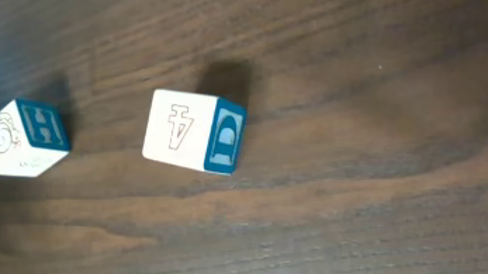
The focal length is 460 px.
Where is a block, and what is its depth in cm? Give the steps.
Location: (196, 124)
Edges: (148, 121), (240, 140)
Apparent size = sqrt((240 - 148)^2 + (140 - 121)^2) = 94 px
Real size ≈ 4.0 cm
Depth = focal length * real size / apparent size = 460 * 4.0 / 94 = 19.6 cm
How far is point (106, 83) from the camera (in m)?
0.243
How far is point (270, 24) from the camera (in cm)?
19.6
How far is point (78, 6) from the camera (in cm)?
25.4
